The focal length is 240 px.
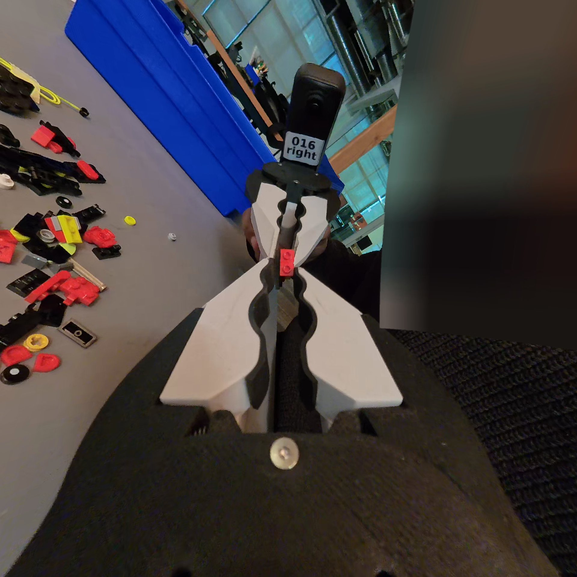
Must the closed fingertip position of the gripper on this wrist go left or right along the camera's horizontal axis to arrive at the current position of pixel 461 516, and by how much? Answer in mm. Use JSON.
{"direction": "right", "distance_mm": 30}

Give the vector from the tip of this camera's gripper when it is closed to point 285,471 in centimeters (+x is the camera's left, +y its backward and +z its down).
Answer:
(0.1, 10.5, 5.1)

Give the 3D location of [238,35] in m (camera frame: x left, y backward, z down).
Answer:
(0.963, -4.658, -4.878)

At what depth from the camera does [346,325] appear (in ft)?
0.29

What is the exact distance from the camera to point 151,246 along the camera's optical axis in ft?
0.69

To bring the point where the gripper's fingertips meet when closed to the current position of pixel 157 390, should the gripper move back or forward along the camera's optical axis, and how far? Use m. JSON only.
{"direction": "back", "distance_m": 0.086}

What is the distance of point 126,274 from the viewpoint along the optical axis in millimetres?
175

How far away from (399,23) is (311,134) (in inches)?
178.68

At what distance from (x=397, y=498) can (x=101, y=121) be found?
1.194ft

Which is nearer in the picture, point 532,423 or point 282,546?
point 282,546

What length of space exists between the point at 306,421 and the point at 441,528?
17.8cm

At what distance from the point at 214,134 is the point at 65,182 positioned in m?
0.21

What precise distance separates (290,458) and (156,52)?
415 mm

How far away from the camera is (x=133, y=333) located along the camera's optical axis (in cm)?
15.5

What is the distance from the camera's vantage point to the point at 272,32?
4677mm

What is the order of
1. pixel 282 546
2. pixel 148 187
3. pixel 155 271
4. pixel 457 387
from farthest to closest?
1. pixel 148 187
2. pixel 155 271
3. pixel 457 387
4. pixel 282 546

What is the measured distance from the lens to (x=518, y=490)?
0.425 ft

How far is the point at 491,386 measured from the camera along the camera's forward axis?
6.11 inches

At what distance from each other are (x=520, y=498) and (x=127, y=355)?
0.23 m

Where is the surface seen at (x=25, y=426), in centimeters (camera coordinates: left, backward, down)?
(10.5, -9.7, 5.5)

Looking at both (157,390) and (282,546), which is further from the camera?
(157,390)

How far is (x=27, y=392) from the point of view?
10.2 centimetres

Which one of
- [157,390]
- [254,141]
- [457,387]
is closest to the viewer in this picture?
[157,390]

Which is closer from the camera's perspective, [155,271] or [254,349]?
[254,349]

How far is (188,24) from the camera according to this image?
9.548 feet

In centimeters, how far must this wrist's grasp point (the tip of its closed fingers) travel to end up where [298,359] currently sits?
14.7

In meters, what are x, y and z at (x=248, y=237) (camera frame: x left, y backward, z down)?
(0.045, -0.272, -0.057)
